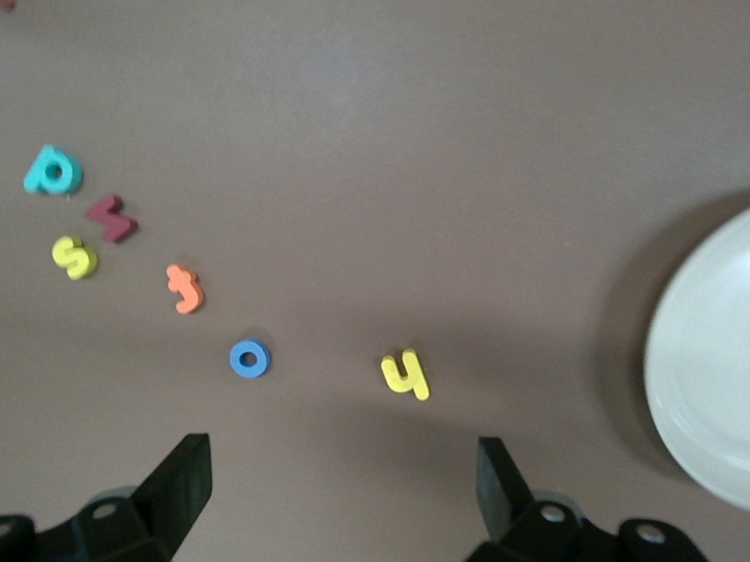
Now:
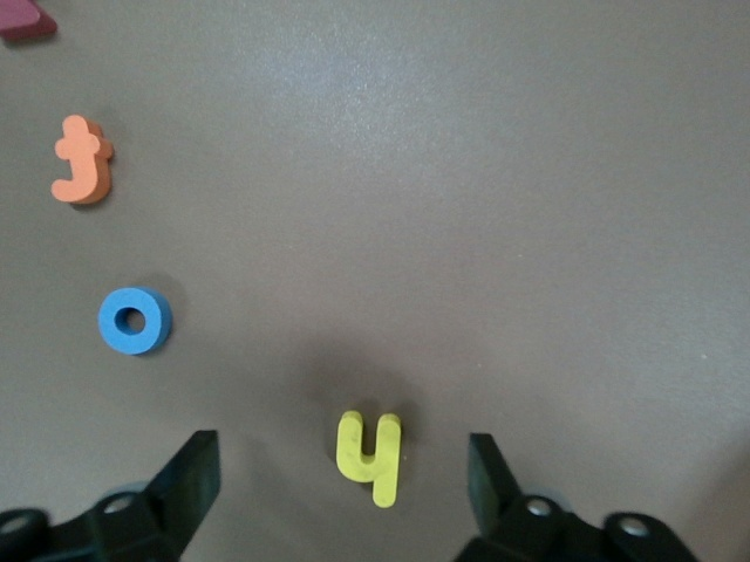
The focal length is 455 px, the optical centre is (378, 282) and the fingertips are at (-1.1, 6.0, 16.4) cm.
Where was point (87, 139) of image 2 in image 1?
[182, 275]
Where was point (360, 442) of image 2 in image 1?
[397, 371]
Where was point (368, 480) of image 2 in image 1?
[409, 389]
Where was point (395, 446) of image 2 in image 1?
[416, 365]
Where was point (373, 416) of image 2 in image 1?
[399, 354]
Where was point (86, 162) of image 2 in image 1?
[187, 287]
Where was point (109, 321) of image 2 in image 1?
[237, 364]
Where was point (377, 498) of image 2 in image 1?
[418, 395]
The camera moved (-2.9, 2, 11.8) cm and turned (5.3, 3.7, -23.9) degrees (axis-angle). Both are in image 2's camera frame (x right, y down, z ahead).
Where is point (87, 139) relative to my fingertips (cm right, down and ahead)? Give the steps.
Match in image 1: (182, 275)
Lens distortion: small
Without the rotation = (182, 275) rotated by (-5.3, -3.7, 23.9) degrees = (160, 229)
Disparity in y = 229 − 139 = 90 px
Pixels from centre = 229 − 282 = -53 px
Depth = (focal length × move down − pixels from centre × move ahead) ÷ disparity = (455 × 2 − (-53) × 11.8) ÷ 90 = (910 − (-625.4)) ÷ 90 = 1535.4 ÷ 90 = 17.1 cm
Right of the camera ≈ -11.1 cm
Down from the camera ≈ -5.5 cm
From the fingertips = (right, down, depth) − fingertips = (-11.1, -5.5, 17.1) − (-1.1, 6.0, 16.4) = (-10.0, -11.5, 0.7) cm
Would the fingertips close on that exact spot? no
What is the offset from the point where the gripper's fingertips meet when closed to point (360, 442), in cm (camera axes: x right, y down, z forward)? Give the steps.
Match in image 1: (397, 371)
Lens distortion: small
Without the rotation = (397, 371) rotated by (-5.3, -3.7, 23.9) degrees = (321, 409)
Disparity in x = 321 − 360 = -39 px
Pixels from centre = 321 − 378 = -57 px
Depth = (focal length × move right − pixels from centre × move ahead) ÷ disparity = (455 × (-2.9) − (-57) × 11.8) ÷ (-39) = (-1319.5 − (-672.6)) ÷ (-39) = -646.9 ÷ (-39) = 16.6 cm
Right of the camera = (x − centre x) × depth ÷ focal length = (360 − 378) × 16.6 ÷ 455 = -0.7 cm
Down from the camera = (y − centre y) × depth ÷ focal length = (442 − 282) × 16.6 ÷ 455 = 5.8 cm
From the fingertips = (right, down, depth) − fingertips = (-0.7, 5.8, 16.6) − (-1.1, 6.0, 16.4) = (0.4, -0.2, 0.2) cm
Would the fingertips close on that exact spot? yes
